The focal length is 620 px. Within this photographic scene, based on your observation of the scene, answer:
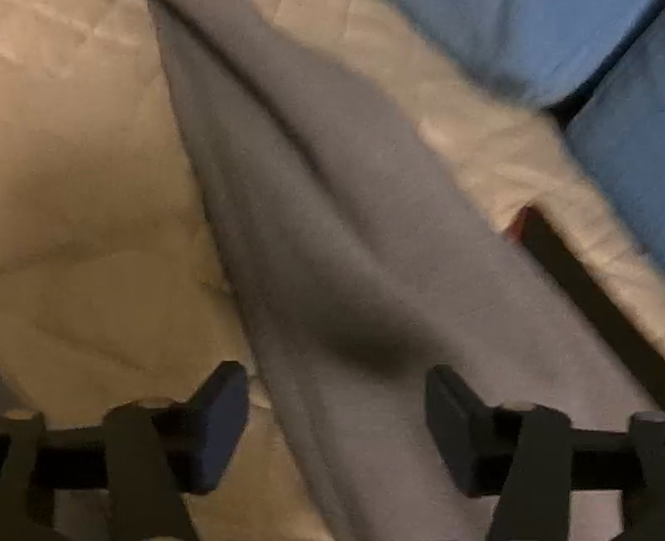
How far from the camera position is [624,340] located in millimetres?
290

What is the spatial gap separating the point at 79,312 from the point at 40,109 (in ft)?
0.338

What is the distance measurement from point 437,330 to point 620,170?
178 millimetres

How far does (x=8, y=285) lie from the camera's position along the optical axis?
199mm

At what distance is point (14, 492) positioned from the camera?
0.066 metres

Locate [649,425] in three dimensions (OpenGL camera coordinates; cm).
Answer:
(4.9, -2.5, -8.5)

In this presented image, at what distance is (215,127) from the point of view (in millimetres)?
261

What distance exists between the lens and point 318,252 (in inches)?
9.31

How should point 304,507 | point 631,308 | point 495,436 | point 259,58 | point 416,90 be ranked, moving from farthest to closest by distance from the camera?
point 416,90
point 631,308
point 259,58
point 304,507
point 495,436

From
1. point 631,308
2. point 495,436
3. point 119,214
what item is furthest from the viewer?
point 631,308

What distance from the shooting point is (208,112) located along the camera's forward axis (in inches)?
10.46

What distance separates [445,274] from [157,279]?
0.110 m

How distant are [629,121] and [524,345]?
172 millimetres

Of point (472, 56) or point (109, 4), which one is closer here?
point (109, 4)

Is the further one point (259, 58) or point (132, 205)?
point (259, 58)

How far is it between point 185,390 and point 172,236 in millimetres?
64

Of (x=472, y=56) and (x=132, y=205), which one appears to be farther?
(x=472, y=56)

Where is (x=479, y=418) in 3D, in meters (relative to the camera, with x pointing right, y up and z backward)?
(0.025, -0.026, -0.103)

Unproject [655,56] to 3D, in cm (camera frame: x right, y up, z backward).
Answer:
(18.3, 11.8, -29.8)

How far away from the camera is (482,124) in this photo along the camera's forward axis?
1.179ft

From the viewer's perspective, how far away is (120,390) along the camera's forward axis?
196 mm

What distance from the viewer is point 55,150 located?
0.768 ft

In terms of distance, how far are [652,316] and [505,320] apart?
0.147 metres
